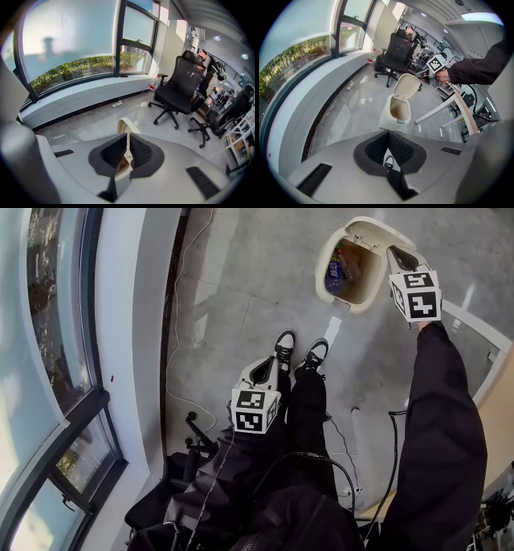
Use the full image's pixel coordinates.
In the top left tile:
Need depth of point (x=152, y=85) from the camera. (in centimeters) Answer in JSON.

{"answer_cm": 127.8}

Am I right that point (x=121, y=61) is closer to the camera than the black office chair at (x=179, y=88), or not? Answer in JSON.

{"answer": false}

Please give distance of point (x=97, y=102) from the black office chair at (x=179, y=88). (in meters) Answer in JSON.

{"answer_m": 1.318}

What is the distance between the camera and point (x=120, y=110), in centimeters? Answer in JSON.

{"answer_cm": 99.4}

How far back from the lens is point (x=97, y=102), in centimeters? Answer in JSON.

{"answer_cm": 90.9}

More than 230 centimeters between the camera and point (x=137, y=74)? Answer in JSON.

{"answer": false}

